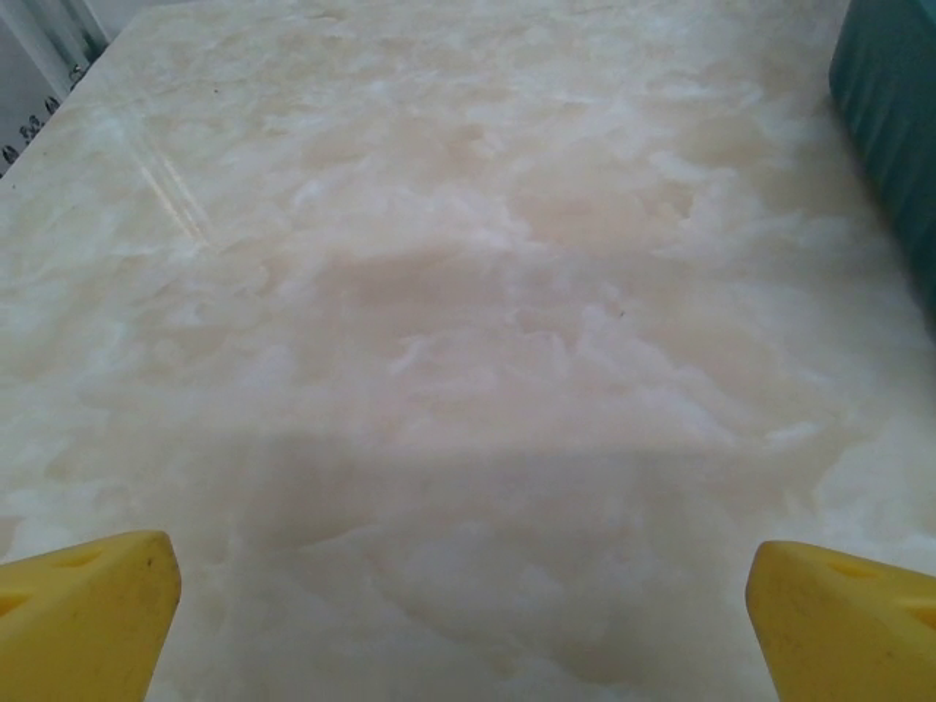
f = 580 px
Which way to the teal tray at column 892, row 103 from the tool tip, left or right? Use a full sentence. To center on the teal tray at column 892, row 103, the arm must translate right.
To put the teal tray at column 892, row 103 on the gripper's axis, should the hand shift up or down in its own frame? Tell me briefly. The gripper should go up.
